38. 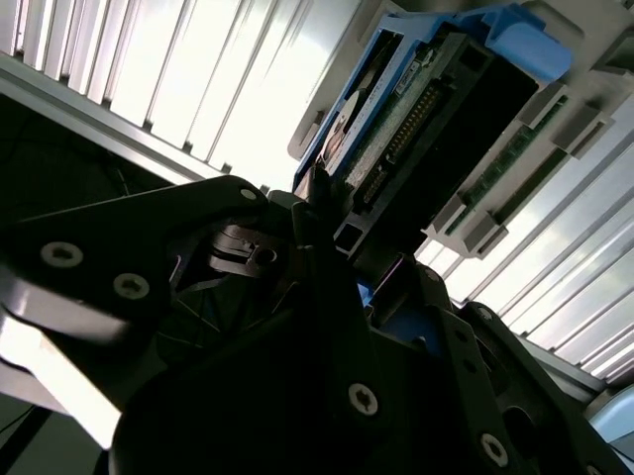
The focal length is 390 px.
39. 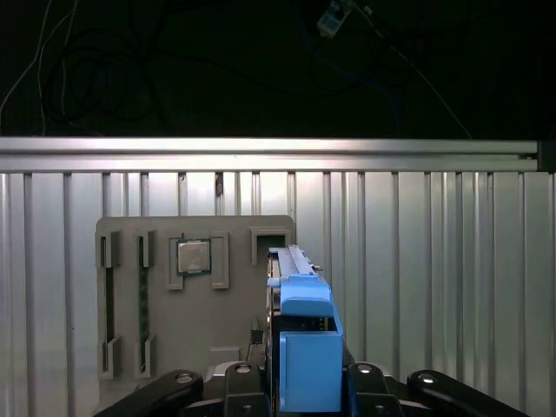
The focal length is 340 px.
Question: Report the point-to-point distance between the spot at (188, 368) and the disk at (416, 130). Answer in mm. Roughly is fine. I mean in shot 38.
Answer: 95 mm

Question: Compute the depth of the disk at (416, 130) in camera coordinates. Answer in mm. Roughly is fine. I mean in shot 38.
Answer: 122 mm

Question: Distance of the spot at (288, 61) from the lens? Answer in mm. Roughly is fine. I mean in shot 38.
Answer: 318 mm

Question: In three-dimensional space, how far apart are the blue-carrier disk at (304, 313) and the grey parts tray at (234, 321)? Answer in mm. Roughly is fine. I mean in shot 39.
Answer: 273 mm

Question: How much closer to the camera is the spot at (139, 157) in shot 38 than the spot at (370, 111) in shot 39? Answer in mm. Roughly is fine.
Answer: 894 mm

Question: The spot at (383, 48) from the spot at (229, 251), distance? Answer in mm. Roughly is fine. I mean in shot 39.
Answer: 1201 mm

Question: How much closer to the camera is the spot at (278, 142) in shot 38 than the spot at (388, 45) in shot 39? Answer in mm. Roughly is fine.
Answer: 921 mm

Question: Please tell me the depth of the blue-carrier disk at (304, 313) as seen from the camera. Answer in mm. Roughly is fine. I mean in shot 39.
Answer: 116 mm

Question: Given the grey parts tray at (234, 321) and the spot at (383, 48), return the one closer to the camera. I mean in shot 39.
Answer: The grey parts tray at (234, 321)

